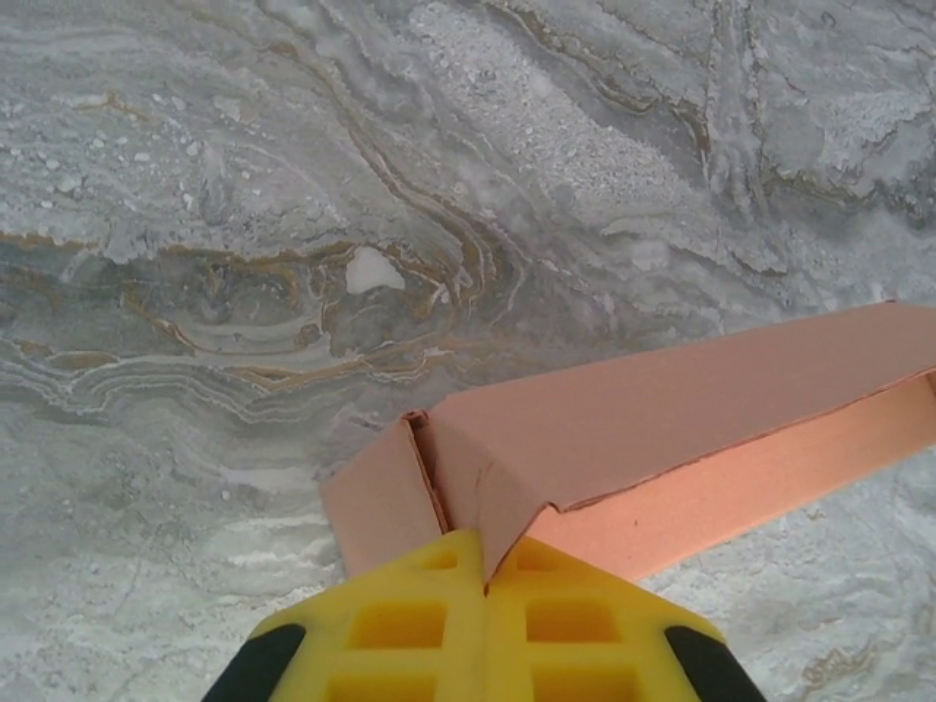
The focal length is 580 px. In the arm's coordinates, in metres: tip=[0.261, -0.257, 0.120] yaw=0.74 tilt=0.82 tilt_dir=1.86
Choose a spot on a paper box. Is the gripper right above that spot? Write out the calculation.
Paper box: pixel (635, 461)
Spot straight below the gripper: (360, 544)
Gap right in the image ≈ 0.019 m
Gap up in the image ≈ 0.016 m
Image right, in the arm's axes = (cos(yaw), sin(yaw)) = (cos(0.74), sin(0.74)) = (0.738, 0.674)
Image up, in the arm's axes = (-sin(yaw), cos(yaw)) = (-0.674, 0.738)
Move = gap right × image right + gap up × image up = 0.019 × (0.738, 0.674) + 0.016 × (-0.674, 0.738) = (0.003, 0.025) m
Goal = tip + move = (0.261, -0.257) + (0.003, 0.025) = (0.264, -0.232) m
Length of the move = √(0.003² + 0.025²) = 0.025 m
Lined up (within 0.02 m)? 0.025 ≥ 0.02, so no
